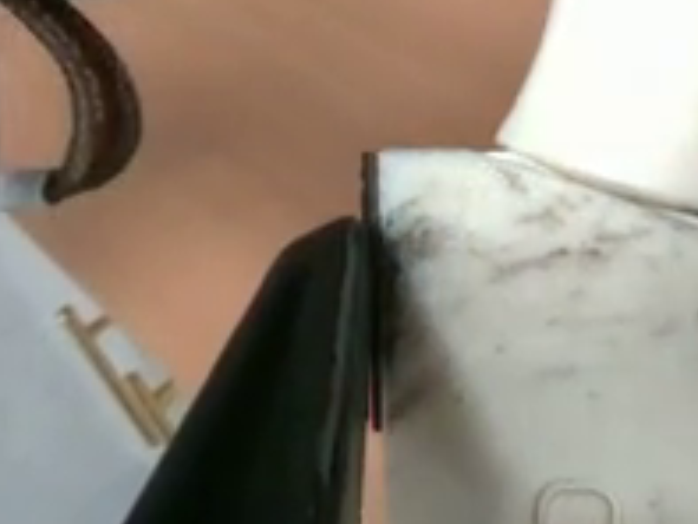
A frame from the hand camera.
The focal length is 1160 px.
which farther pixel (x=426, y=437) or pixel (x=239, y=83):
pixel (x=239, y=83)
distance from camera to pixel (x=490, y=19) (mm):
749
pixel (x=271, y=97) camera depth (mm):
761
